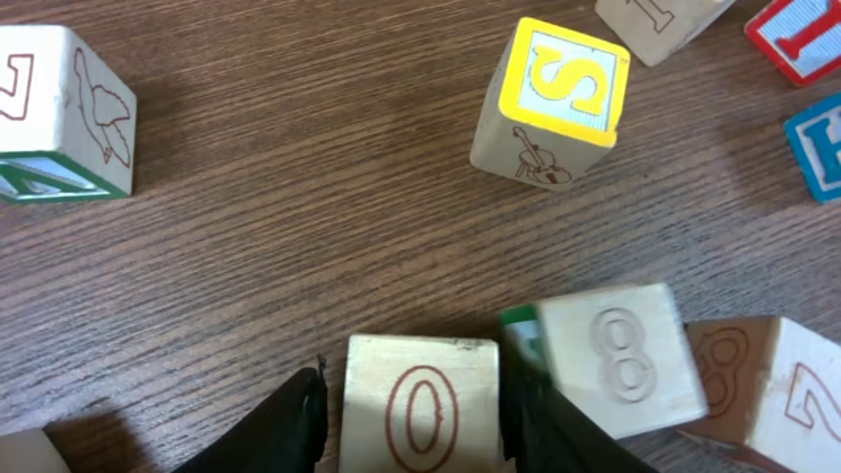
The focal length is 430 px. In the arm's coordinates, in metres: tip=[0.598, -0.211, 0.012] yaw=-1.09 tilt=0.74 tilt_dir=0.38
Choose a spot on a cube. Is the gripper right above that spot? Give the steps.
Cube: at (422, 381)
Where the gripper would land: (416, 388)
Error right in the picture ≈ 0.001 m
Error up in the picture ≈ 0.002 m
Picture right, in the arm's axes = (cos(yaw), sin(yaw)) = (cos(-1.09), sin(-1.09)) = (0.462, -0.887)
Picture up, in the arm's axes = (-sin(yaw), cos(yaw)) = (0.887, 0.462)
Move = error right × picture right + error up × picture up = 0.001 × (0.462, -0.887) + 0.002 × (0.887, 0.462) = (0.002, 0.000) m
Target = tip + move = (0.598, -0.211) + (0.002, 0.000) = (0.600, -0.211) m
Distance to move = √(0.002² + 0.000²) = 0.002 m
Lined up (within 0.02 m)? 0.002 < 0.02, so yes
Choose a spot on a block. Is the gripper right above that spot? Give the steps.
Block: at (68, 104)
Where the gripper would land: (416, 388)
Error right in the picture ≈ -0.078 m
Error up in the picture ≈ 0.059 m
Picture right, in the arm's axes = (cos(yaw), sin(yaw)) = (cos(-1.09), sin(-1.09)) = (0.462, -0.887)
Picture up, in the arm's axes = (-sin(yaw), cos(yaw)) = (0.887, 0.462)
Move = error right × picture right + error up × picture up = -0.078 × (0.462, -0.887) + 0.059 × (0.887, 0.462) = (0.016, 0.096) m
Target = tip + move = (0.598, -0.211) + (0.016, 0.096) = (0.614, -0.115) m
Distance to move = √(0.016² + 0.096²) = 0.097 m
Lined up (within 0.02 m)? 0.097 ≥ 0.02, so no
